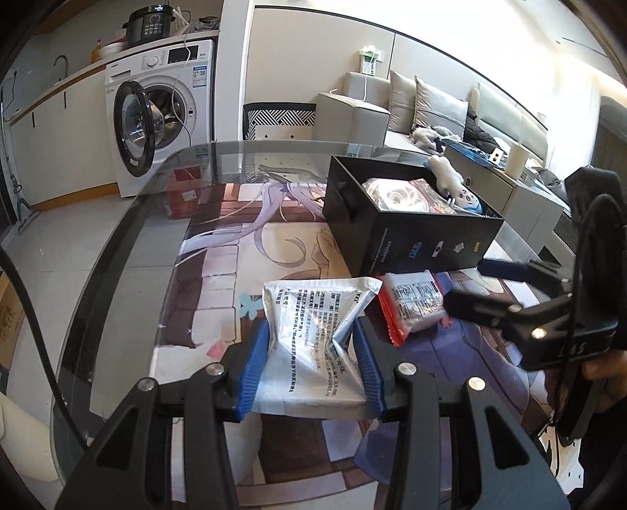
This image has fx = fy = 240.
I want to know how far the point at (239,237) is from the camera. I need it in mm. I'd estimate 241 millimetres.
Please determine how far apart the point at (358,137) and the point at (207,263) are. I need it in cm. It's about 103.0 centimetres.
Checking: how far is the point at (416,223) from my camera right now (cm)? Maybe 17.8 centimetres.
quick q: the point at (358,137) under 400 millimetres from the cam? No
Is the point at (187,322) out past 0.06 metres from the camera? Yes
